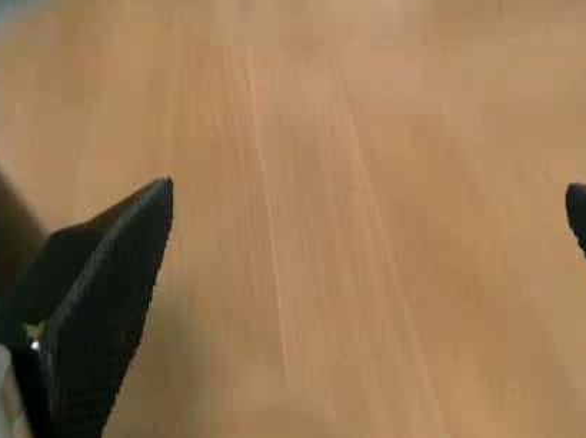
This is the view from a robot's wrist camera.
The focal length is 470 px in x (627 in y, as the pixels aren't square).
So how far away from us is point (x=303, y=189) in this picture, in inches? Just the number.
27.3
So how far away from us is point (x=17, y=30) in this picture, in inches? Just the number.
45.2
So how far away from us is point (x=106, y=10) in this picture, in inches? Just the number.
45.1
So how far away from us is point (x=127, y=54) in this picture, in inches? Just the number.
39.6
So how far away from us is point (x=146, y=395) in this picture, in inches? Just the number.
21.4
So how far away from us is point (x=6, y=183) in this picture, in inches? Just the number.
31.9
